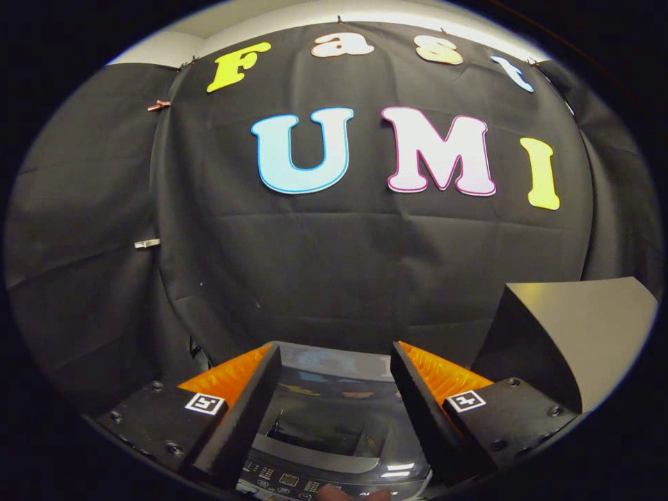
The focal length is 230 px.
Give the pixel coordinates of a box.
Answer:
[575,327]

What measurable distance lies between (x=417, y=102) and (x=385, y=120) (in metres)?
0.133

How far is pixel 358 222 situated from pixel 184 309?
0.736 metres

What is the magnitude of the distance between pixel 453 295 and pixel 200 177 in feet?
2.895

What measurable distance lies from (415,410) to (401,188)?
56.5 centimetres

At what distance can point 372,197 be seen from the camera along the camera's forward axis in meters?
0.570

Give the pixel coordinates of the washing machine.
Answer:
(331, 424)

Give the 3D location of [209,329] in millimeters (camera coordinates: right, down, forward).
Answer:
(-478, 341, 733)

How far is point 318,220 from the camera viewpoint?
598mm

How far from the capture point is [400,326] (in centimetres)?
60.6

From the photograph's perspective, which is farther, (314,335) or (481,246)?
(314,335)

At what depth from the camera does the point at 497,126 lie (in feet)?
1.526

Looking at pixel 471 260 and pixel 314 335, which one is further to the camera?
pixel 314 335

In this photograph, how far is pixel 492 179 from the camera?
0.506 meters

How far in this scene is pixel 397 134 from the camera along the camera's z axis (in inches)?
20.78

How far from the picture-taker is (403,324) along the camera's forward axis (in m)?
0.604

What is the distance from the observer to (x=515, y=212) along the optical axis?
50.7 cm

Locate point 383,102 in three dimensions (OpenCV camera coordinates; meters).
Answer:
(0.138, -0.490, 0.514)
